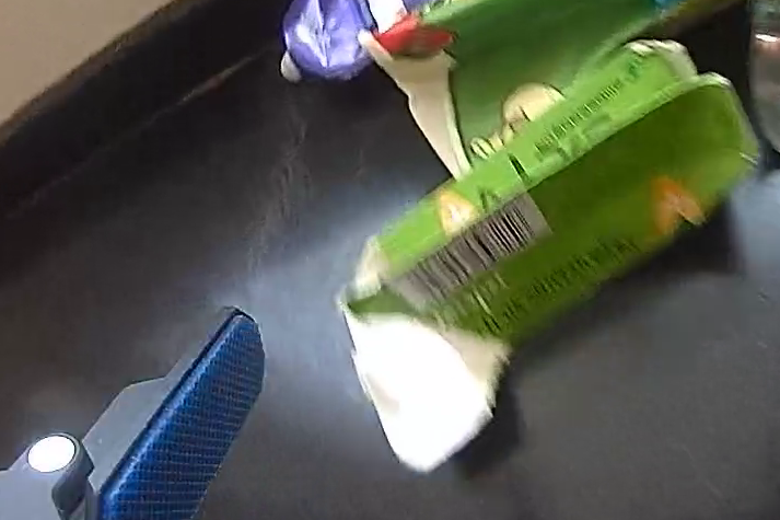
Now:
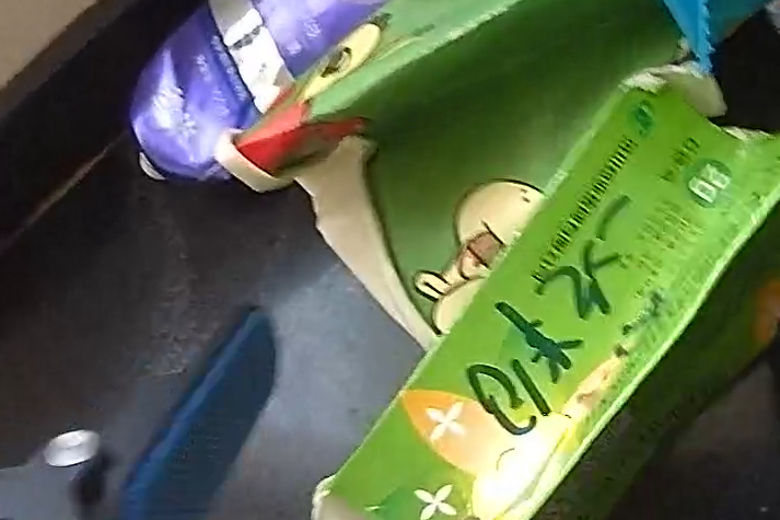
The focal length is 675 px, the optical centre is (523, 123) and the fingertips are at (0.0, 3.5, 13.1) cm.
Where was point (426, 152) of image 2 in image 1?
[489, 66]
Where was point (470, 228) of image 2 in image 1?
[511, 110]
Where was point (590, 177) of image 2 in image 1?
[588, 97]
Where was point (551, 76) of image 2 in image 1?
[577, 27]
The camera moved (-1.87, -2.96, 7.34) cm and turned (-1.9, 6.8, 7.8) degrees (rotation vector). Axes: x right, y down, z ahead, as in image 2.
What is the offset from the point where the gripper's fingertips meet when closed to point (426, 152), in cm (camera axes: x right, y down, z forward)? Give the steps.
Match in image 1: (489, 66)
Lens distortion: small
Corrected for the turn = (489, 66) rotated by (1.9, -6.8, -7.8) degrees = (399, 53)
Shift in y = 53 − 152 = -99 px
Pixels from centre = 53 − 123 = -70 px
Depth = (focal length × move down − pixels from centre × move ahead) / shift = (675 × (-2.96) − (-70) × 7.34) / (-99) = (-1998 − (-513.8)) / (-99) = -1484.2 / (-99) = 15.0 cm
Right of the camera = (x − centre x) × depth / focal length = (426 − 523) × 15.0 / 675 = -2.2 cm
Down from the camera = (y − centre y) × depth / focal length = (152 − 123) × 15.0 / 675 = 0.6 cm
Offset = (right, down, depth) − fingertips = (-2.2, 0.6, 15.0) − (0.0, 3.5, 13.1) = (-2.2, -2.9, 1.9) cm
Between the fingers? no
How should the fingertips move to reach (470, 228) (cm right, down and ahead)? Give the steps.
Match in image 1: (511, 110)
Lens distortion: small
Corrected for the turn = (511, 110) rotated by (1.9, -6.8, -7.8) degrees = (427, 95)
Shift in y = 95 − 228 = -133 px
Pixels from centre = 95 − 123 = -28 px
Depth = (focal length × move down − pixels from centre × move ahead) / shift = (675 × (-2.96) − (-28) × 7.34) / (-133) = (-1998 − (-205.52)) / (-133) = -1792.48 / (-133) = 13.5 cm
Right of the camera = (x − centre x) × depth / focal length = (470 − 523) × 13.5 / 675 = -1.1 cm
Down from the camera = (y − centre y) × depth / focal length = (228 − 123) × 13.5 / 675 = 2.1 cm
Offset = (right, down, depth) − fingertips = (-1.1, 2.1, 13.5) − (0.0, 3.5, 13.1) = (-1.1, -1.4, 0.4) cm
Between the fingers? maybe
